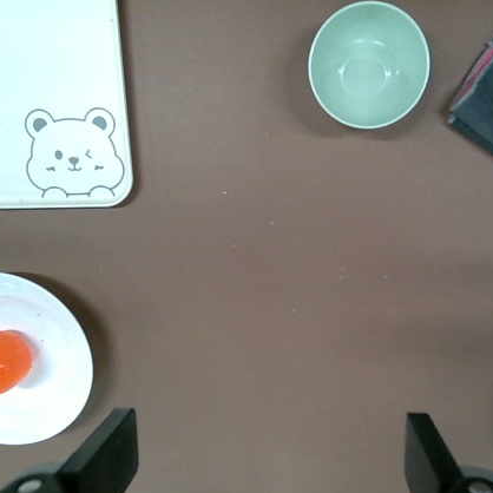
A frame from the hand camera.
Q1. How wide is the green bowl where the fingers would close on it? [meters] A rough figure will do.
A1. 0.12 metres

